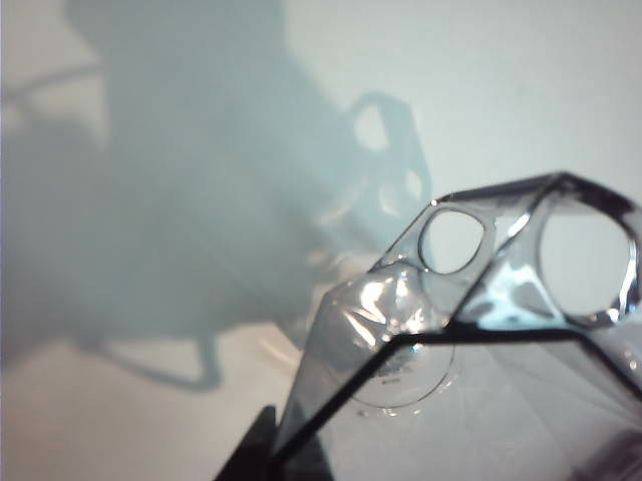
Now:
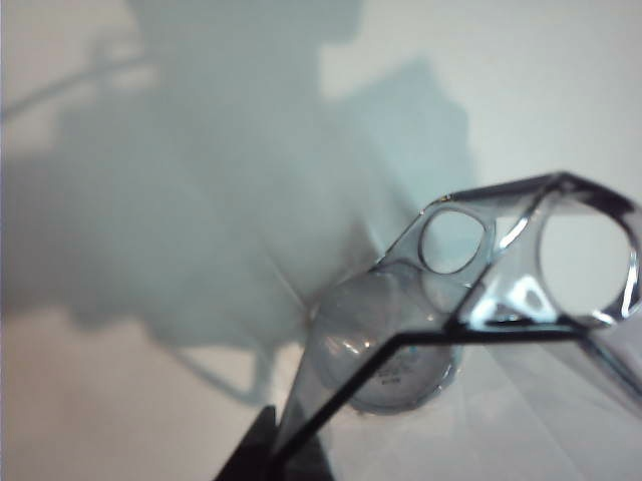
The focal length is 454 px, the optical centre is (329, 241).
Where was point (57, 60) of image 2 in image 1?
out of view
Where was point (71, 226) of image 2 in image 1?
out of view
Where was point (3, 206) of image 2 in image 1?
out of view
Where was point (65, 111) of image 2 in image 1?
out of view
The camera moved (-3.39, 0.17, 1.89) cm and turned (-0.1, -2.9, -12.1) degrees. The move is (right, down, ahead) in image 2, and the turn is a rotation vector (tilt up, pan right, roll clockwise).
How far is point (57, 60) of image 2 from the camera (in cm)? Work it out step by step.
Same point in image 1: out of view, so can't triangulate
Depth by eye ≈ 17.2 cm
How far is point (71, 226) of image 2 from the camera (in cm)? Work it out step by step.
Same point in image 1: out of view, so can't triangulate
Depth by eye ≈ 17.7 cm
